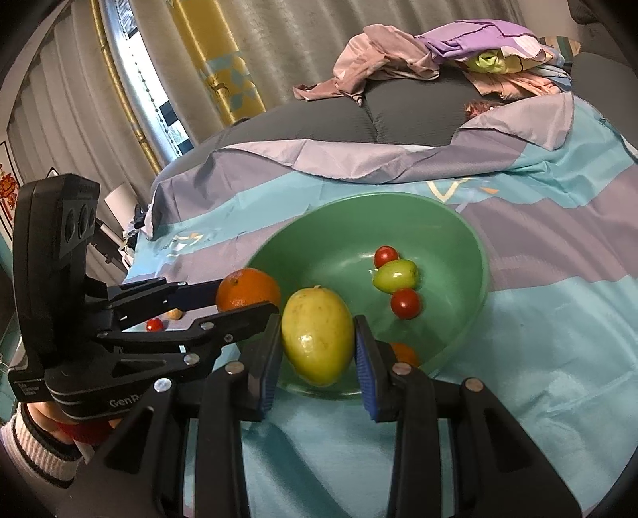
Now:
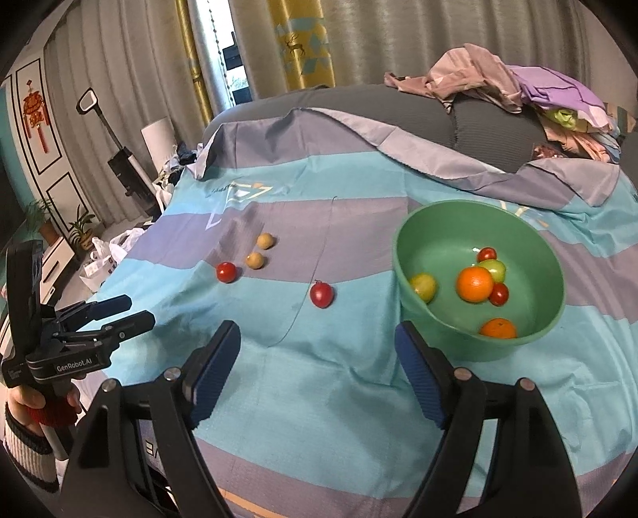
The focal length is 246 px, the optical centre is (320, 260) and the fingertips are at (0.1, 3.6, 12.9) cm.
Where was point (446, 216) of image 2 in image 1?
[333, 220]
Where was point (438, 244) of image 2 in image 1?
[334, 255]
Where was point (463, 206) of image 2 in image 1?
[351, 204]
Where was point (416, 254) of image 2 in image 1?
[304, 276]
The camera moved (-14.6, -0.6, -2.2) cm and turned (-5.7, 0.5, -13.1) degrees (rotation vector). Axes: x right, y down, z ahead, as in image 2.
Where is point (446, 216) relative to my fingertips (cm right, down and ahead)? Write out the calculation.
Match in image 1: (333, 220)
Lens distortion: too large to triangulate
Estimated depth ≈ 28.5 cm
Right of the camera ≈ 16.4 cm
Down from the camera ≈ -5.8 cm
Offset = (right, down, depth) − fingertips = (16.4, -5.8, 28.5) − (0.1, 3.6, 12.9) = (16.3, -9.4, 15.6) cm
Between the fingers? no
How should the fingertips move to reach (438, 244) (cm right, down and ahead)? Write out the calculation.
Match in image 1: (334, 255)
Lens distortion: too large to triangulate
Estimated depth ≈ 30.3 cm
Right of the camera ≈ 16.0 cm
Down from the camera ≈ -2.2 cm
Offset = (right, down, depth) − fingertips = (16.0, -2.2, 30.3) − (0.1, 3.6, 12.9) = (15.9, -5.8, 17.4) cm
Between the fingers? no
